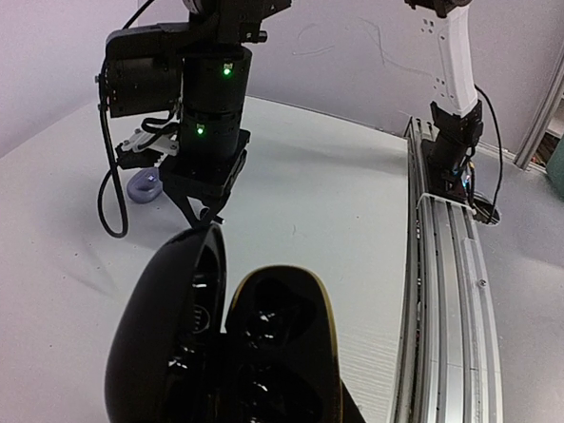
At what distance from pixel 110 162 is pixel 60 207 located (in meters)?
0.150

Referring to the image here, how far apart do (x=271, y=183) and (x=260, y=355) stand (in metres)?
0.415

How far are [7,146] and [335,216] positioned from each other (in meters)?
0.637

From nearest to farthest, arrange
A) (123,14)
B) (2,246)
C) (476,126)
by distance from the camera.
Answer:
(2,246)
(476,126)
(123,14)

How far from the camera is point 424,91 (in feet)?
2.146

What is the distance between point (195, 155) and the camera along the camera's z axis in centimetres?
28.3

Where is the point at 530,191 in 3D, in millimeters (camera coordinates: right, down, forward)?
(548, -44, 568)

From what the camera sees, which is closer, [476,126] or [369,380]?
[369,380]

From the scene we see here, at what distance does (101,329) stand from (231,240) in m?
0.180

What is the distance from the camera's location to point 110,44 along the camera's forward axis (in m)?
0.186

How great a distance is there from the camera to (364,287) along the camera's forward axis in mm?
347

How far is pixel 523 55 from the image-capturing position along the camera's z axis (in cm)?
52.4

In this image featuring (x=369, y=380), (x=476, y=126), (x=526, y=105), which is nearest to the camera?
(x=369, y=380)

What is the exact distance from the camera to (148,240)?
358mm

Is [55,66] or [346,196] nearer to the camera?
[346,196]

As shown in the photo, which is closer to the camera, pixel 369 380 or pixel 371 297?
pixel 369 380

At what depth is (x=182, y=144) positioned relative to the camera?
280 millimetres

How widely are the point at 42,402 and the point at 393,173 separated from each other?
1.919 feet

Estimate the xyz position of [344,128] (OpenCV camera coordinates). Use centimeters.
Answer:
(13.2, -17.3, 65.5)

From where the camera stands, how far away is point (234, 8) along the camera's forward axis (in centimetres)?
19.4

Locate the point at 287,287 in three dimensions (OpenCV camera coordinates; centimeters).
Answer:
(0.1, 1.8, 7.4)

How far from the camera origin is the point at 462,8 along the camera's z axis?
299 millimetres

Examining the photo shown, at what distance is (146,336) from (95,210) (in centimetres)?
39.5
